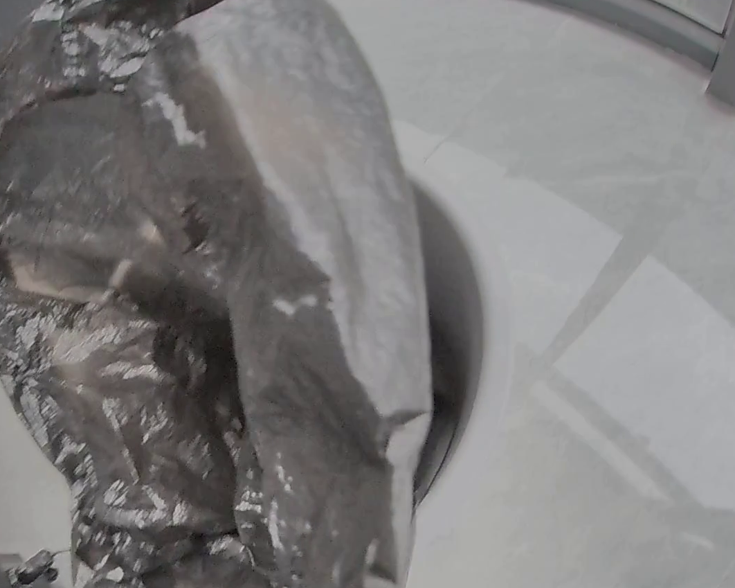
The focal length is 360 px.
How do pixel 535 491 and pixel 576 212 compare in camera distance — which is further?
pixel 576 212

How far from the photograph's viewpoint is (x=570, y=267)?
378mm

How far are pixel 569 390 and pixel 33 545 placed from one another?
87.6cm

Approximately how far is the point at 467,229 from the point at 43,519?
76.2 centimetres

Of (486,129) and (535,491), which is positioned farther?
(486,129)

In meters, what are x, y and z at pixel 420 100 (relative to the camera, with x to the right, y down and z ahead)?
(0.084, -0.294, 0.535)

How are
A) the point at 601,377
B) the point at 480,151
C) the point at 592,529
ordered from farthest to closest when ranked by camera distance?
the point at 480,151 → the point at 601,377 → the point at 592,529

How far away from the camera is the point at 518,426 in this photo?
1.053ft

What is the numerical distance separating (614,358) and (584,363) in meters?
0.034

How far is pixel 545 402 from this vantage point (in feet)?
1.069

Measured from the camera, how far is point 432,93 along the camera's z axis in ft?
1.761

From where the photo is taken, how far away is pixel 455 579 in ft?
0.877

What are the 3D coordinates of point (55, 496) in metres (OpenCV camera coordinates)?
(-0.529, 0.316, 0.398)

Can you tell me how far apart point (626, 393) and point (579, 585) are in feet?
0.622

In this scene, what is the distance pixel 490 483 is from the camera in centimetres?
30.7

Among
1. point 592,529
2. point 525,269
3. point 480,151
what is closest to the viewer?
point 592,529

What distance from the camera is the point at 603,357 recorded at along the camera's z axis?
33.1 cm

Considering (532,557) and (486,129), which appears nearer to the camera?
(532,557)

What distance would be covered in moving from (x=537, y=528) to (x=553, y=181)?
0.386m

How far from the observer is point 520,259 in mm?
395

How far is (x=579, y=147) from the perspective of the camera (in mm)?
441

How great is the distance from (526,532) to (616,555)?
3.76 inches

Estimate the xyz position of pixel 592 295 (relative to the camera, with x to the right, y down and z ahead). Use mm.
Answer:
(238, -8, 360)
